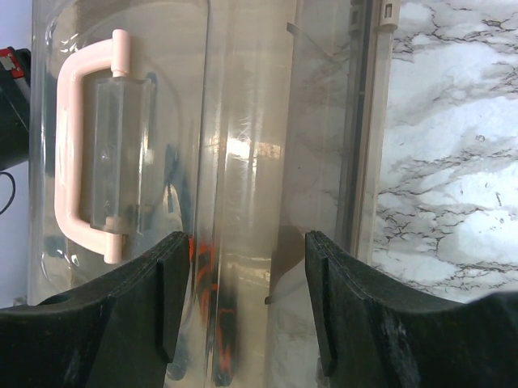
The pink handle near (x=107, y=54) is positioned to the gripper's left.
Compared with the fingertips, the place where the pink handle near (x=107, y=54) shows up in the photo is higher.
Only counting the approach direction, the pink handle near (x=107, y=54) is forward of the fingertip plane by 9 cm.
